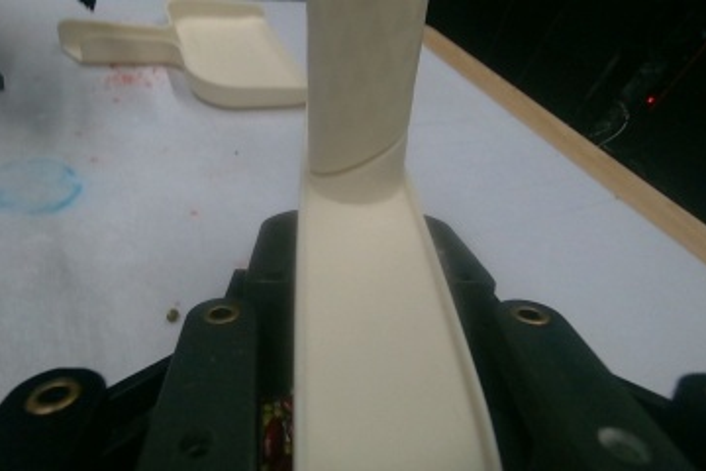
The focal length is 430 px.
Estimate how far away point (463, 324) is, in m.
0.077
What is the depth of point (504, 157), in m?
0.340
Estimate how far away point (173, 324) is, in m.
0.182
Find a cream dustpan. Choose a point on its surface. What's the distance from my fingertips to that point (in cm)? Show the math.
Where the fingertips would meet: pixel (350, 260), depth ≈ 11.2 cm
Cream dustpan: pixel (218, 42), depth ≈ 38.5 cm
Forward = object depth - fingertip depth = 38.5 - 11.2 = 27.3 cm
Right of the fingertips ≈ -9.8 cm
Down from the fingertips ≈ -18.1 cm
Straight-line distance = sqrt(forward^2 + right^2 + down^2) = sqrt(27.3^2 + (-9.8)^2 + (-18.1)^2) = 34.2 cm
